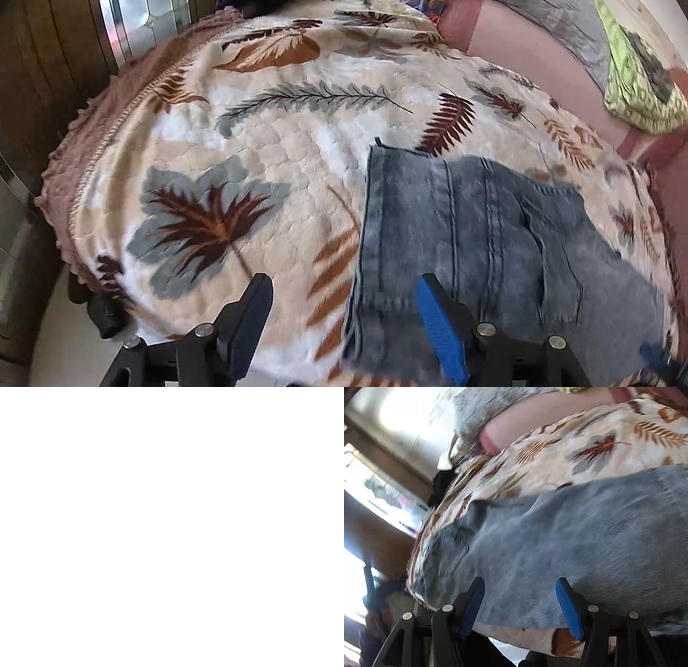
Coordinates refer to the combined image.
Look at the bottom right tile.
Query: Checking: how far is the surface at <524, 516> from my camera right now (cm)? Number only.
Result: 23.8
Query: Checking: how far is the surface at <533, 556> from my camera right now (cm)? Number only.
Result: 18.5
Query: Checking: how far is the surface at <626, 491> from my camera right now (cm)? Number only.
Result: 13.3
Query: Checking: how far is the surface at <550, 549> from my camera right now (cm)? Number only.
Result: 17.3
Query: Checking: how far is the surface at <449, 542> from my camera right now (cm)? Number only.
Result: 33.4
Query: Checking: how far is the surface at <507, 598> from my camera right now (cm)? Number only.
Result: 17.1
